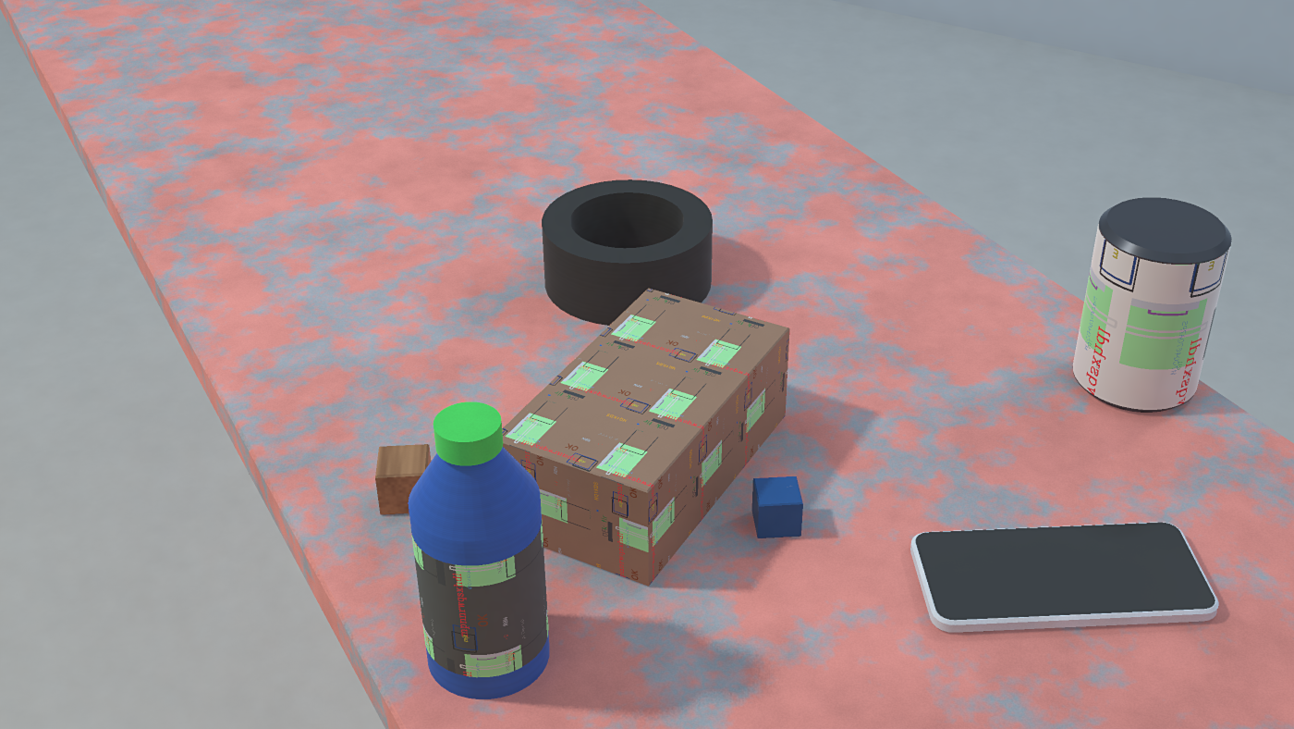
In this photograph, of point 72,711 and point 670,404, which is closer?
point 670,404

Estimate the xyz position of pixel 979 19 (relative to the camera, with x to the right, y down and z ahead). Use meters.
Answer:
(0.697, -0.722, 3.220)

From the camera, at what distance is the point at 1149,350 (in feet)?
2.922

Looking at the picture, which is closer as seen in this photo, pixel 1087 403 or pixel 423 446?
pixel 423 446

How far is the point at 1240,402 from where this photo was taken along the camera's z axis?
2.129 m

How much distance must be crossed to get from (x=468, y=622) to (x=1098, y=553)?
0.334 meters

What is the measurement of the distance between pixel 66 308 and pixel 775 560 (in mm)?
1827

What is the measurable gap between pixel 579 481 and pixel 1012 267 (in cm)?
41.9

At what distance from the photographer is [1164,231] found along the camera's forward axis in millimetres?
878

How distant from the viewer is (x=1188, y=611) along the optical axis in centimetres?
76.9

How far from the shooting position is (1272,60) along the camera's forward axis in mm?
2942

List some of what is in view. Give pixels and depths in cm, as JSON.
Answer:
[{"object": "bottle", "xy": [480, 559], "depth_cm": 68.4}]

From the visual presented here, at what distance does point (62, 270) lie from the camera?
8.040ft

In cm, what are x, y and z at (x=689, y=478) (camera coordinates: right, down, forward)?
(2.2, 6.0, 80.6)

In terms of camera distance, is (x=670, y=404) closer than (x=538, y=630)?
No

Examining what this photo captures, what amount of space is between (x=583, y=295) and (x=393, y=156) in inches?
11.34

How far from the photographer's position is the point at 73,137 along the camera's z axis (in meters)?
1.272

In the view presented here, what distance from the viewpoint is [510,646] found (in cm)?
71.9
